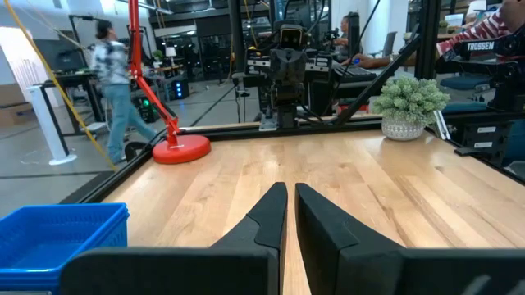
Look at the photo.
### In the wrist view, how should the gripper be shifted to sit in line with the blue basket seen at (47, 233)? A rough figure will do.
Left by 30 cm; down by 17 cm.

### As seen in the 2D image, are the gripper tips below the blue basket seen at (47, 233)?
No.

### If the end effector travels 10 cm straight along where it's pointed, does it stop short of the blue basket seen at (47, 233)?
Yes.

